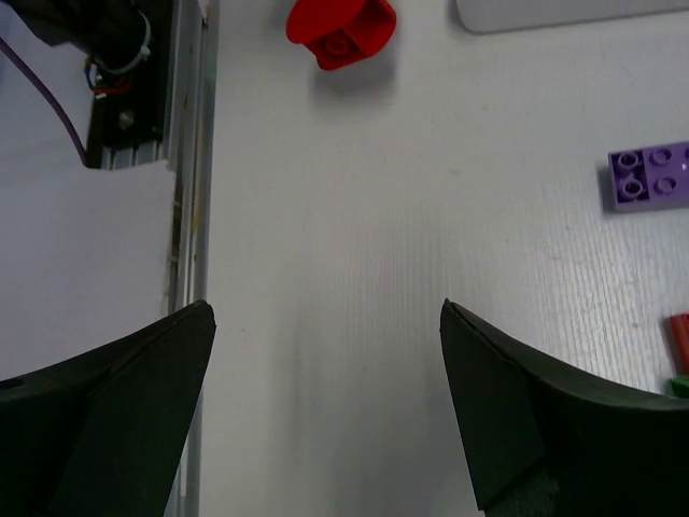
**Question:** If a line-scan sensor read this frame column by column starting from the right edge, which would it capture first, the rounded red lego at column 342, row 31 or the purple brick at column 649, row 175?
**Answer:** the purple brick

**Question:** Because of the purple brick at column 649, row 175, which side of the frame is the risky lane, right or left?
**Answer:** right

